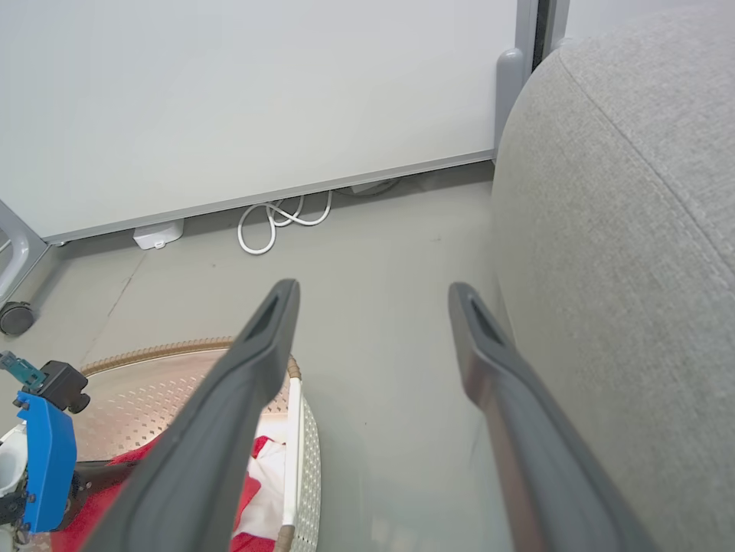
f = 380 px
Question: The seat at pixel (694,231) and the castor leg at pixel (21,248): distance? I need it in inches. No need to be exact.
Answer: 40 in

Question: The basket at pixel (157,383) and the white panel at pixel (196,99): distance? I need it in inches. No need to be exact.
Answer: 17 in

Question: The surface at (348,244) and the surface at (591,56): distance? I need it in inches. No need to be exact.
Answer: 19 in

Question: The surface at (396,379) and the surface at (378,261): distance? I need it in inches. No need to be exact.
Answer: 9 in

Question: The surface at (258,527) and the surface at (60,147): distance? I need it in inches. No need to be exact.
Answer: 27 in

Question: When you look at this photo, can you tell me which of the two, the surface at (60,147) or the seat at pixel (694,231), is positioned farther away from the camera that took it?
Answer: the surface at (60,147)

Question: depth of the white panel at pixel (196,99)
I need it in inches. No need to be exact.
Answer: 23 in

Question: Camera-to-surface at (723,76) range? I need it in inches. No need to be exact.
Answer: 7 in

